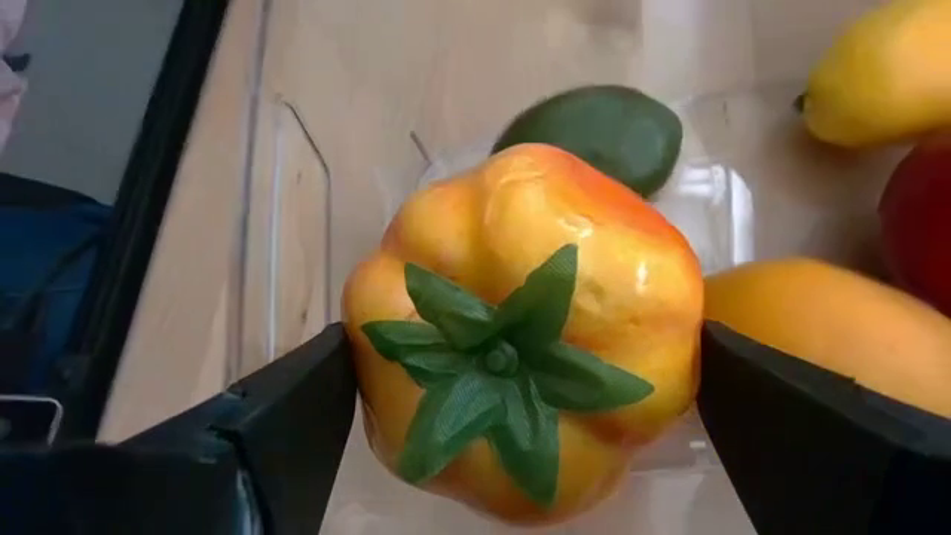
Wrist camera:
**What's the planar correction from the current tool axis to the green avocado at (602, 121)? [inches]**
Right 1.3 inches, up 1.8 inches

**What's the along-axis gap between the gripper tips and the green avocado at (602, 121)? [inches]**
3.0 inches

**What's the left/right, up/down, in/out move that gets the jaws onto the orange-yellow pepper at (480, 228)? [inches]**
Left 0.4 inches, up 1.2 inches, back 0.3 inches

